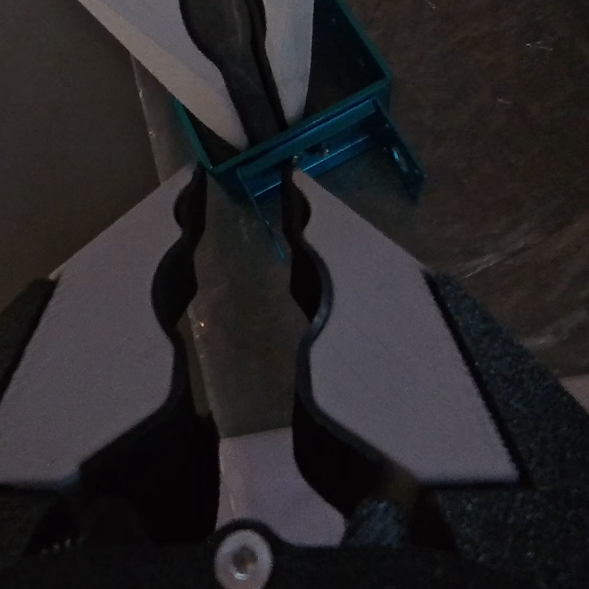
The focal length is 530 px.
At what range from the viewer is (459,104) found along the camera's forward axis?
157 mm

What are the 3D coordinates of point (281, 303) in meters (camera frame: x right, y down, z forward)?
(-0.005, 0.002, 0.155)

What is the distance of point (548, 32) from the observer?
0.156m

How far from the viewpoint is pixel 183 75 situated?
0.124 metres

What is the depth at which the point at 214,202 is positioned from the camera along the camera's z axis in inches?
6.40

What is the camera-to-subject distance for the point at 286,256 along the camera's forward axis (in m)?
0.156

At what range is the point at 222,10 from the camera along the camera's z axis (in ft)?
0.569

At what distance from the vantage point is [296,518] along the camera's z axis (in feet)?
0.479

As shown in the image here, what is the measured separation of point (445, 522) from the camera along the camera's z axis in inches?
2.58

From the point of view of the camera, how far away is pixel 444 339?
86mm
